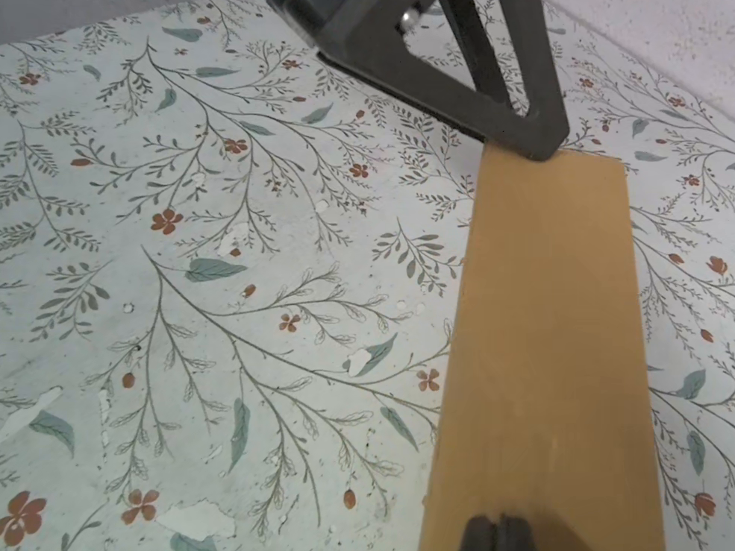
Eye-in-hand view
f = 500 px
Query: The box seen at (x=547, y=323) closer than 270 mm to the lens?
Result: yes
Query: in the picture how much farther away the surface at (x=607, y=23) is than the surface at (x=269, y=549)
In millimetres, please.
Result: 285
Query: Calculate the distance from the box seen at (x=547, y=323) to the surface at (x=269, y=549). In millimetres, please.
Result: 175
